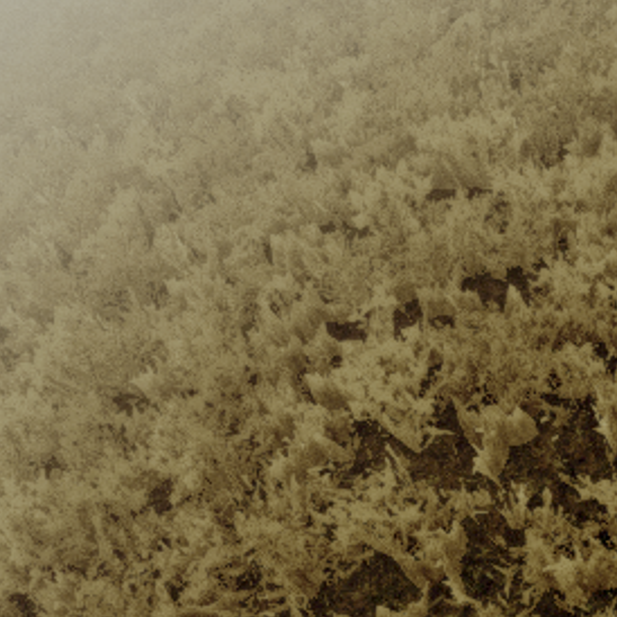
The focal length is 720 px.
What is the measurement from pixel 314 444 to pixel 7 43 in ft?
44.4

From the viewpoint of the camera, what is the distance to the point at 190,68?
8639mm

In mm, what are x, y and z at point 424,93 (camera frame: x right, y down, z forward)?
(1019, -1882, 6119)

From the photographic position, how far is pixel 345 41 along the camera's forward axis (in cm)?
872

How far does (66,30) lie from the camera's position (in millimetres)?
12663

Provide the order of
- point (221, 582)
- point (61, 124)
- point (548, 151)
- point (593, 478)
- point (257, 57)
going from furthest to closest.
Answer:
point (61, 124) → point (257, 57) → point (548, 151) → point (221, 582) → point (593, 478)

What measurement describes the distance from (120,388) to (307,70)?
4126mm

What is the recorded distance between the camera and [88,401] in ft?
16.9

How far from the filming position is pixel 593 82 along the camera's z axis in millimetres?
5102

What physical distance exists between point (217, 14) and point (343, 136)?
4454 mm

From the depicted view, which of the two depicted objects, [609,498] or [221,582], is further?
[221,582]

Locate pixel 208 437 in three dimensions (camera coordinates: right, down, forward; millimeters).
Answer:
(-572, 742, 4301)

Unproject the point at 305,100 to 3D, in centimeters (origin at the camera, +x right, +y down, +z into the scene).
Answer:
(-2, -217, 736)

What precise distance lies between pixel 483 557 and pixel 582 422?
0.94m

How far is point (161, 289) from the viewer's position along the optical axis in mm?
6633

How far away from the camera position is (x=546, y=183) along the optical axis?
4.96 m

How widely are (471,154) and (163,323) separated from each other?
9.38 feet

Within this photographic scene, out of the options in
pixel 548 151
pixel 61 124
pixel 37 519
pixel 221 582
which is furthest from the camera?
pixel 61 124

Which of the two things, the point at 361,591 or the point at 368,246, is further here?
the point at 368,246

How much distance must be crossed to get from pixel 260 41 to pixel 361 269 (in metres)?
4.38

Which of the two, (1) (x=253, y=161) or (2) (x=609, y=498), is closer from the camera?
(2) (x=609, y=498)

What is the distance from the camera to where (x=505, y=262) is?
193 inches

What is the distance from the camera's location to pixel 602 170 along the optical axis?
4.67 meters
